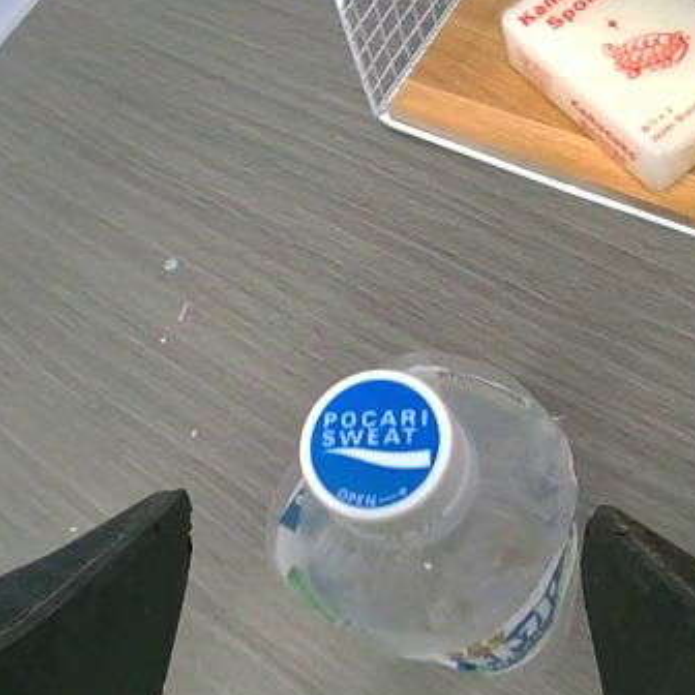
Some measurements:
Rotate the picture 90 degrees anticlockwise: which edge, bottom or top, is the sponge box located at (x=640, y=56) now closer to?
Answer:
top
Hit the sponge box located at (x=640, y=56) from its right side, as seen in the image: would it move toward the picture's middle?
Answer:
yes
